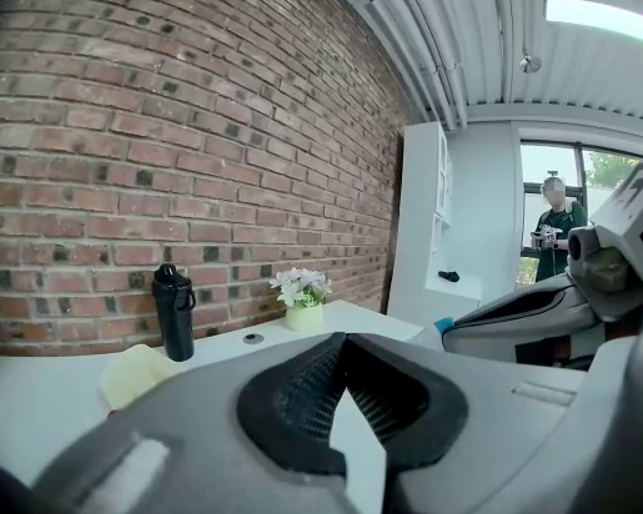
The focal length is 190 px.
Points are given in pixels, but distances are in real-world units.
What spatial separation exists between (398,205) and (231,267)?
1.225 m

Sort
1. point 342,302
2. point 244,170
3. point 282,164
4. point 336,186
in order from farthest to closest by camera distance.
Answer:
point 342,302 > point 336,186 > point 282,164 > point 244,170

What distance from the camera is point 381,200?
1.096 m

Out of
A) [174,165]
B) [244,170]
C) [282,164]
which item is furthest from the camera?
[282,164]

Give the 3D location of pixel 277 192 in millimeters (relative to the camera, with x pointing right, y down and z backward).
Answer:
(-144, -207, -587)

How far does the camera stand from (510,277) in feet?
4.899

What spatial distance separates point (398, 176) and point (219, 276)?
1.308m

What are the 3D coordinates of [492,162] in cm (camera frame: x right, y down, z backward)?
(192.2, -106.1, -148.3)

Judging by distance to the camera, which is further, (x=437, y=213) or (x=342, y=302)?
(x=437, y=213)

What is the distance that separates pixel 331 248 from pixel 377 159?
25.04 inches

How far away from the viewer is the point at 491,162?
1492 mm

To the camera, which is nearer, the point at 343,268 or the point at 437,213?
the point at 343,268

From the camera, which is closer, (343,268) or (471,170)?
(343,268)

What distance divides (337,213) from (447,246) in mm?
1750

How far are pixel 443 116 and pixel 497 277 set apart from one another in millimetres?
1905

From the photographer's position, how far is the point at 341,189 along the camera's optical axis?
81.0 centimetres

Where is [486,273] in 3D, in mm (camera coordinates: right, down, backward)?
(1823, 215, -1651)

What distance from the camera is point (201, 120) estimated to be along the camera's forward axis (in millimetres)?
374

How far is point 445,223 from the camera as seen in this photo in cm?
159.0

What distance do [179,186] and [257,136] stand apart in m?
0.268

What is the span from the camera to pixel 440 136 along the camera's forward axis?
37.95 inches

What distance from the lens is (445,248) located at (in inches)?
74.18

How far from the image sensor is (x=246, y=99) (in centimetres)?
43.4
